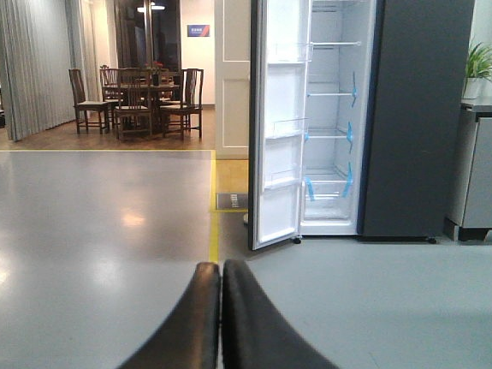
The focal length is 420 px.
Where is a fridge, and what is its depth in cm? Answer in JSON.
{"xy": [331, 83], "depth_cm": 275.5}
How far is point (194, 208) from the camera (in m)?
3.114
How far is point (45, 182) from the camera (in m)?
3.900
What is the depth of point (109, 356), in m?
1.515
